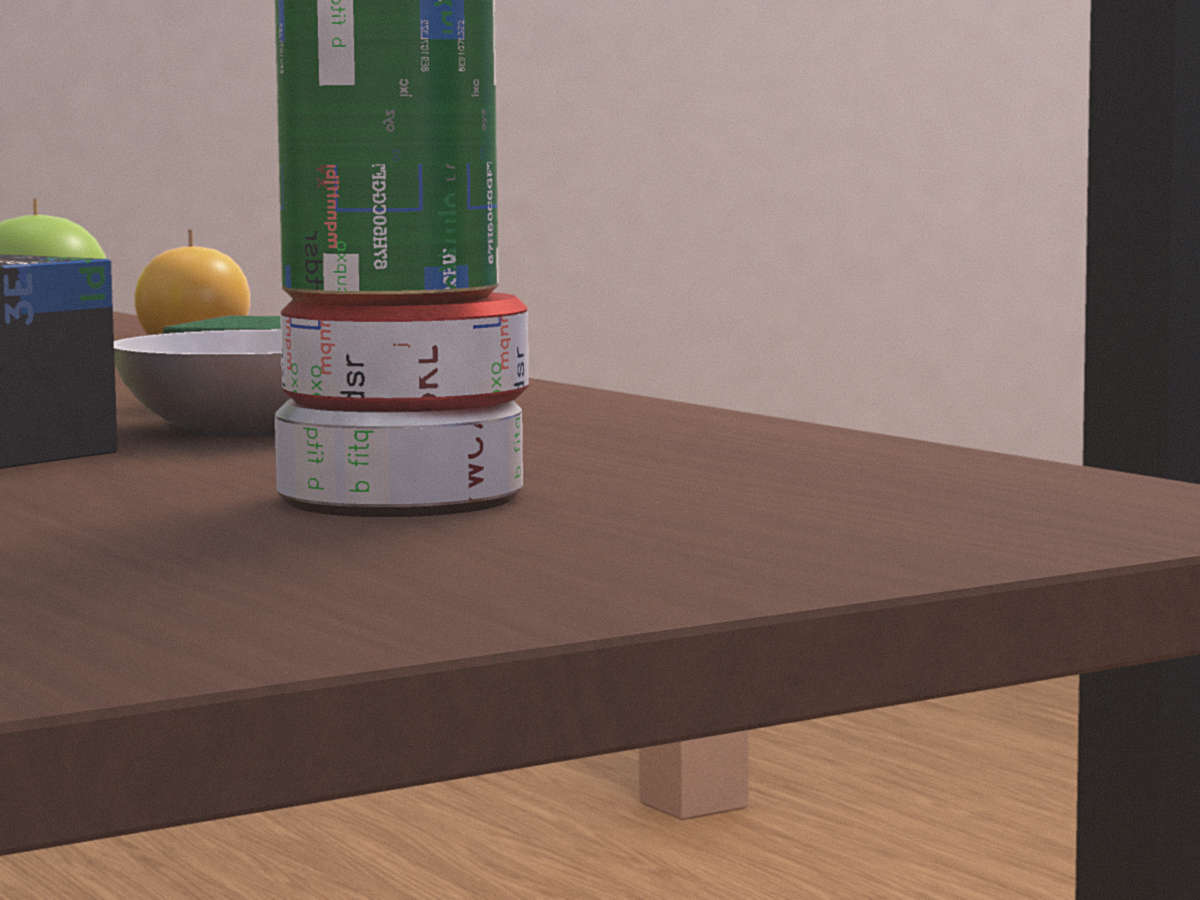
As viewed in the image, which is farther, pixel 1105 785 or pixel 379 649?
pixel 1105 785

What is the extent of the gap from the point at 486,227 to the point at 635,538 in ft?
0.42

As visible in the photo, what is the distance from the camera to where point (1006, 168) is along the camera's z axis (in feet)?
14.39

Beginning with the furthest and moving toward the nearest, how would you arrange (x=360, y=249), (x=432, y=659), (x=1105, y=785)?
1. (x=1105, y=785)
2. (x=360, y=249)
3. (x=432, y=659)

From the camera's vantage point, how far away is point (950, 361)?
4.46m

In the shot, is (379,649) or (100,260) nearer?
(379,649)

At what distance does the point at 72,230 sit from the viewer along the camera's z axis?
1463 millimetres

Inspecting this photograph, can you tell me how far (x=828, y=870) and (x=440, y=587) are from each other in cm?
226.5

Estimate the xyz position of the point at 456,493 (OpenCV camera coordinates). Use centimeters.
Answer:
(-4.8, 1.4, 82.7)

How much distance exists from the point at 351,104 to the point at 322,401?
3.90 inches

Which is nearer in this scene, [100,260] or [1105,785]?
[100,260]

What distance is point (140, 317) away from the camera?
1.42m

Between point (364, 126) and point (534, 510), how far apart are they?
140 mm

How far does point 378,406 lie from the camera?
2.701ft

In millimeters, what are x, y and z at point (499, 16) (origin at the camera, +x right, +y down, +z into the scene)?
(-188, -809, 4645)

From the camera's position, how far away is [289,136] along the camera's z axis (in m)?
0.83

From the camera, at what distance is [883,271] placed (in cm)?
448.0

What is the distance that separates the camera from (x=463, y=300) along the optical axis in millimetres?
834

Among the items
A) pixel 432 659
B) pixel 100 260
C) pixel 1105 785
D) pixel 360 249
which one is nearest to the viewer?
pixel 432 659

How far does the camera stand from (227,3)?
15.796ft

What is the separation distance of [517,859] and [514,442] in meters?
2.16

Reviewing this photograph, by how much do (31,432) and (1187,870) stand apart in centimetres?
124.0

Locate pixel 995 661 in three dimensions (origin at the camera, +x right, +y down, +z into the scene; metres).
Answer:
(0.111, 0.059, 0.699)
